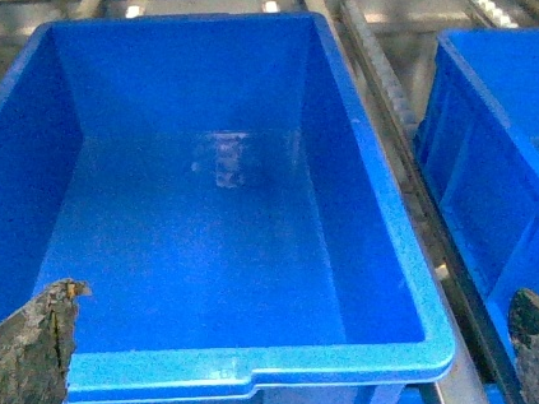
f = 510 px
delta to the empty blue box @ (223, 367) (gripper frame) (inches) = 0.9 to the left / 5.9 down / 4.4 forward
